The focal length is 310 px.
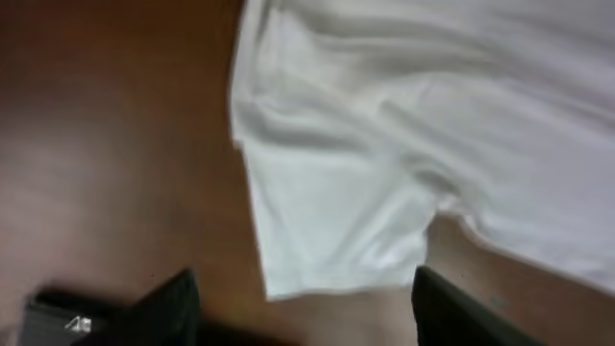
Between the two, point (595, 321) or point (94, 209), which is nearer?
point (94, 209)

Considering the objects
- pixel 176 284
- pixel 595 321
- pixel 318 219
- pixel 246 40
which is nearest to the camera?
pixel 176 284

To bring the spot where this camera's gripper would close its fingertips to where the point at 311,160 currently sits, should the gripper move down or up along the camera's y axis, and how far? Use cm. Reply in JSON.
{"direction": "up", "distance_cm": 4.6}

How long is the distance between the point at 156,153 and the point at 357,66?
0.639ft

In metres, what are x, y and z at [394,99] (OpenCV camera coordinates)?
(0.076, -0.067, 0.279)

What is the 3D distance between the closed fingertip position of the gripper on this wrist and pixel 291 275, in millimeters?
233

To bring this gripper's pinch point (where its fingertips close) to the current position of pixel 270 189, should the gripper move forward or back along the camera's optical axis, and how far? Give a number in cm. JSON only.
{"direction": "forward", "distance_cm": 19.8}

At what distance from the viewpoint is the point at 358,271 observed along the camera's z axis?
0.32m

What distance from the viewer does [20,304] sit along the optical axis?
1.007ft

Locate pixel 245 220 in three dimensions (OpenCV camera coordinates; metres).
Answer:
(-0.061, 0.045, 0.300)

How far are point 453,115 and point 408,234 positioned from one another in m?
0.12

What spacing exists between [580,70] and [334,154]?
0.773ft

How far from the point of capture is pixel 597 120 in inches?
11.51

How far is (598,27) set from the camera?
0.27 meters

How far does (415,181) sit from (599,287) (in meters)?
0.25

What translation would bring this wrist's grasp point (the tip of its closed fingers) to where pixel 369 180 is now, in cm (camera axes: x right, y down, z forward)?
(5.8, -2.8, 20.1)

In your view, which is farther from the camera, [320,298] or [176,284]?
[320,298]

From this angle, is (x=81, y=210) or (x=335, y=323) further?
(x=335, y=323)

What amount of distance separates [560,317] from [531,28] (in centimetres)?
31.3

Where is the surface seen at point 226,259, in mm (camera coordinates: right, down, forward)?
(-82, 85, 309)

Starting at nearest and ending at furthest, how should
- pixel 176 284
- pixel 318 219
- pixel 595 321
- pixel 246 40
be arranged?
1. pixel 176 284
2. pixel 246 40
3. pixel 318 219
4. pixel 595 321

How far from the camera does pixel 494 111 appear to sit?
0.29m

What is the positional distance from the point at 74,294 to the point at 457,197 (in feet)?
1.29

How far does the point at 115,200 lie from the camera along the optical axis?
288mm

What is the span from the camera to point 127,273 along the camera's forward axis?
1.004 feet

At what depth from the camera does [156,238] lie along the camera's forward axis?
0.30m

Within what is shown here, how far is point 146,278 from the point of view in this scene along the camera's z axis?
0.31 m
